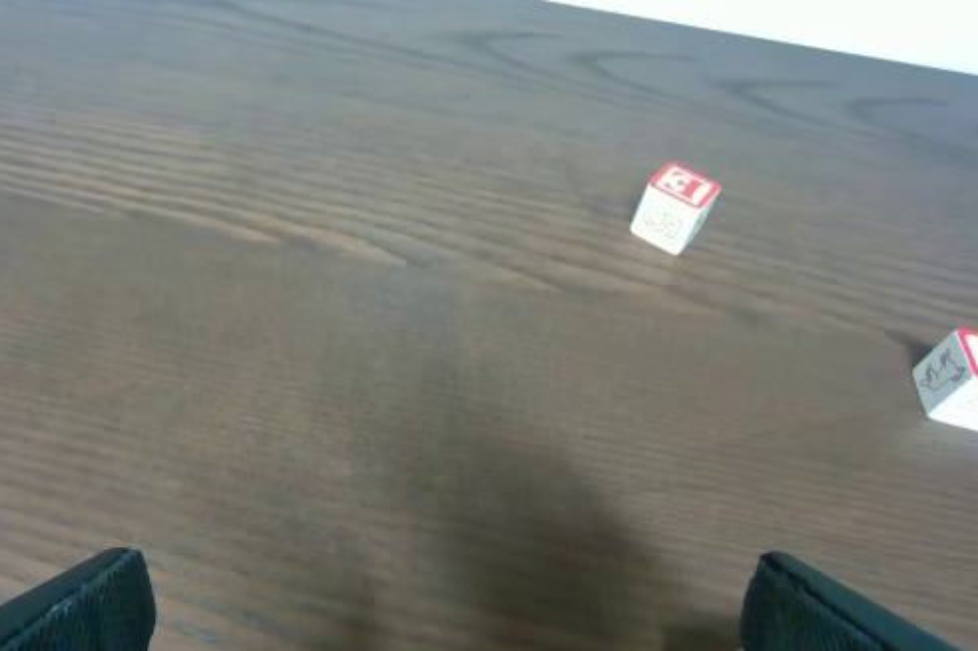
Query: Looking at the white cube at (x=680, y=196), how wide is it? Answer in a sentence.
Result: In reality, the white cube at (x=680, y=196) is 3.3 centimetres wide.
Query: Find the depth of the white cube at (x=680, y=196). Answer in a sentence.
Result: Along the camera's viewing axis, the white cube at (x=680, y=196) is 32.2 centimetres out.
